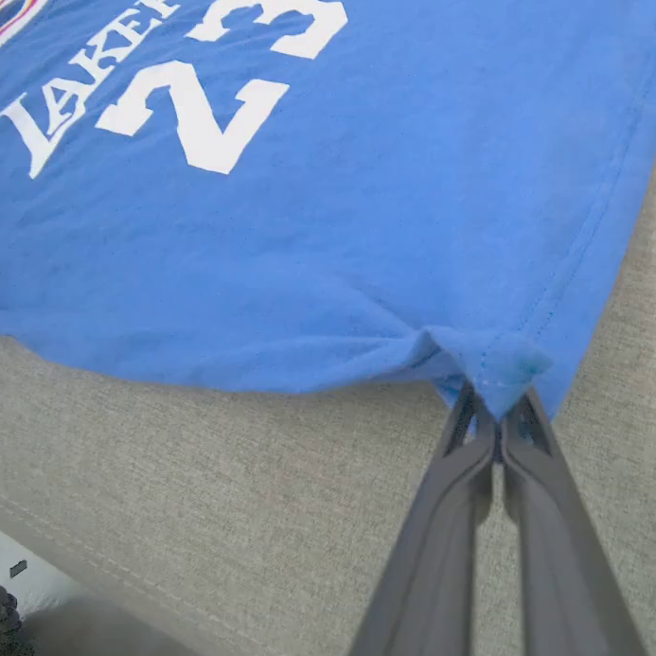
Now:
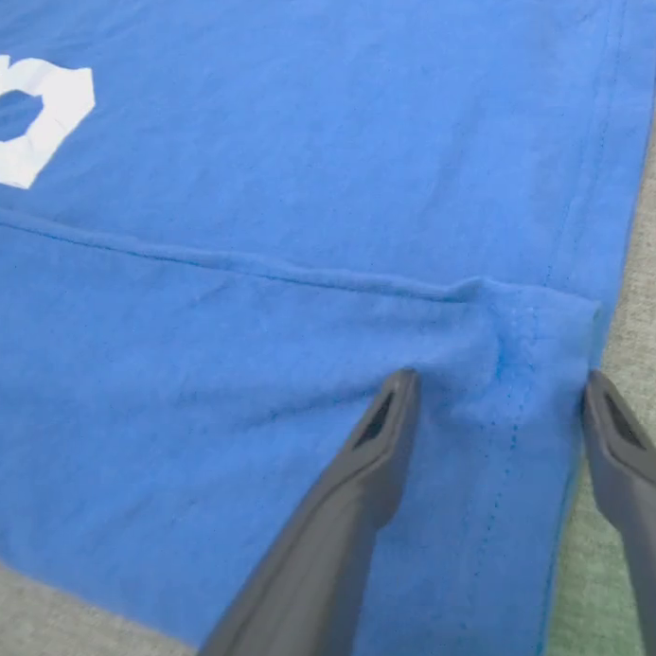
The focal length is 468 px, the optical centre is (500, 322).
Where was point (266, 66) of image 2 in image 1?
[454, 5]
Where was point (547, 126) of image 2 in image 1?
[627, 41]
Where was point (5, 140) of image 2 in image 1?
[292, 35]
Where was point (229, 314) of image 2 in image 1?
[447, 117]
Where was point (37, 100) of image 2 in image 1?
[309, 16]
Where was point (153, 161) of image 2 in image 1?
[392, 48]
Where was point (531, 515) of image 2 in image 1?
[618, 205]
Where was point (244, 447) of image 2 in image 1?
[461, 173]
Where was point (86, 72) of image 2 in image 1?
[338, 4]
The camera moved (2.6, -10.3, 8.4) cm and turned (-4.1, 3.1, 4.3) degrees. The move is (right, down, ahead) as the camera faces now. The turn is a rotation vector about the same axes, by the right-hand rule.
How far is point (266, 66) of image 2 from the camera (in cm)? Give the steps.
Same point in image 1: (454, 5)
Lens distortion: small
Without the rotation = (454, 5) rotated by (4.1, -3.1, -4.3) degrees = (399, -44)
Shift in x = 399 - 266 = 133 px
Pixels from centre = 399 - 500 = -101 px
Depth = (focal length · move right - pixels from centre · move ahead) / shift = (468 · 2.6 - (-101) · 8.4) / 133 = (1216.8 - (-848.4)) / 133 = 2065.2 / 133 = 15.5 cm
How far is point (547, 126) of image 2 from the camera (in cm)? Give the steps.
Same point in image 1: (627, 41)
Lens distortion: small
Without the rotation = (627, 41) rotated by (4.1, -3.1, -4.3) degrees = (582, -11)
Shift in y = -11 - 126 = -137 px
Pixels from centre = -11 - 322 = -333 px
Depth = (focal length · move down - pixels from centre · move ahead) / shift = (468 · (-10.3) - (-333) · 8.4) / (-137) = (-4820.4 - (-2797.2)) / (-137) = -2023.2 / (-137) = 14.8 cm
